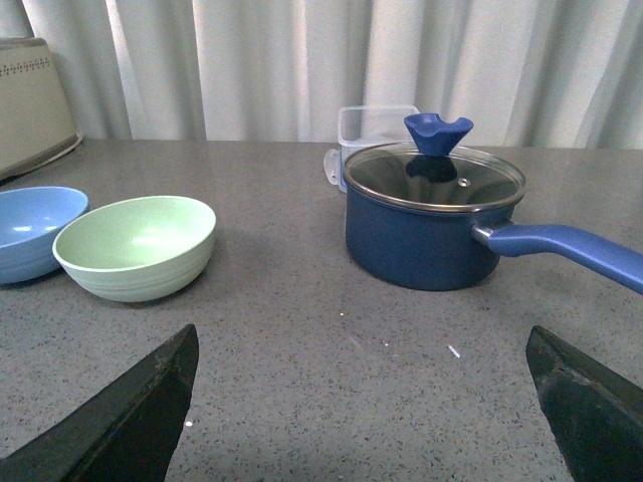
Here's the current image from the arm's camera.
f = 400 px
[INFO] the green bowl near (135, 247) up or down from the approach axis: down
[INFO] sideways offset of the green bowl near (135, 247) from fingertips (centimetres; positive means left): 20.0
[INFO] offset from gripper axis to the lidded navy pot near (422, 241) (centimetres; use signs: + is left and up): [-7.6, -9.7]
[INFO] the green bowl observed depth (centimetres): 40.7
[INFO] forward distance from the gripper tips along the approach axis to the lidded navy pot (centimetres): 22.0
